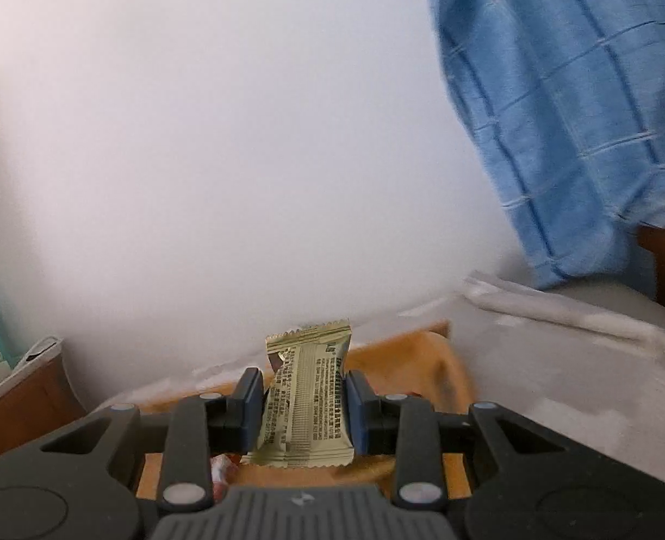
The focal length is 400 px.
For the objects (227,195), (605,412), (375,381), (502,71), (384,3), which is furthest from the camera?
(227,195)

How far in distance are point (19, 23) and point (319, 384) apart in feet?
2.87

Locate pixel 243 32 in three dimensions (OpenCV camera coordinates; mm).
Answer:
(-120, -341, 500)

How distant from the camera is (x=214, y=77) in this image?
20.62 inches

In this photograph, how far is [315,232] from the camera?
22.71 inches

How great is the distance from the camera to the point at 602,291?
391 millimetres

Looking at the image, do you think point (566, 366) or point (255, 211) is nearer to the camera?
point (566, 366)

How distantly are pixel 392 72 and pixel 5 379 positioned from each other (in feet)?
2.56

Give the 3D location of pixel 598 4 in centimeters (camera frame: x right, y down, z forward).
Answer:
(28.6, -28.0, 28.9)

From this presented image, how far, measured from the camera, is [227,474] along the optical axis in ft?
0.89

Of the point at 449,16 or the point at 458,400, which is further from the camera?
the point at 449,16

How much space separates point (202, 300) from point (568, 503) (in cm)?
62.1

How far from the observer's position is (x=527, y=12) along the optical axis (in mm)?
351

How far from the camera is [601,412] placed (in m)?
0.21

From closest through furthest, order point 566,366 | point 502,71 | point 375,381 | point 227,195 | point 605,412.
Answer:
point 605,412 → point 566,366 → point 375,381 → point 502,71 → point 227,195

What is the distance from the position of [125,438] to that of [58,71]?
2.429 ft

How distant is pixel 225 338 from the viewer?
0.63 metres

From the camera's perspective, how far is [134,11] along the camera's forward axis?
49.6 cm

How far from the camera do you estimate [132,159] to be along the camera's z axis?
568 millimetres

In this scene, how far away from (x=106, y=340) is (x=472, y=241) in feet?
2.12

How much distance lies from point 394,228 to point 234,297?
0.860 feet

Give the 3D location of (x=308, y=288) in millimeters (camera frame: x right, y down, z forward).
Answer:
(-36, 27, 600)

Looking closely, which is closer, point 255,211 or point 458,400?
point 458,400
